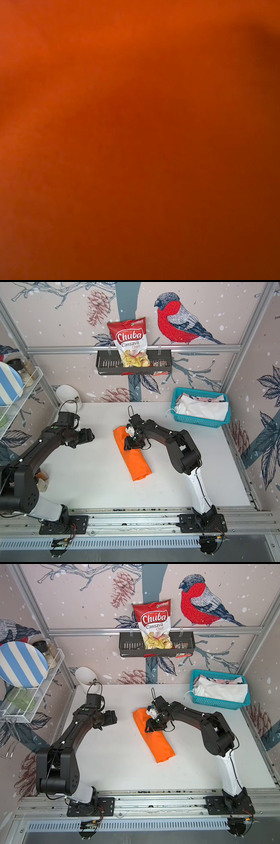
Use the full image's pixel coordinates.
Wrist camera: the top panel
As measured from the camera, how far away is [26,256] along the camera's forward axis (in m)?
0.136

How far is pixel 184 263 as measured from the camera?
106 millimetres

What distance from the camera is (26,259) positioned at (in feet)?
0.448

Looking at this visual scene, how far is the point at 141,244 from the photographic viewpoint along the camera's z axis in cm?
11.0

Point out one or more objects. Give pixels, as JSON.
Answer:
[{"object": "orange shorts", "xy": [121, 140]}]
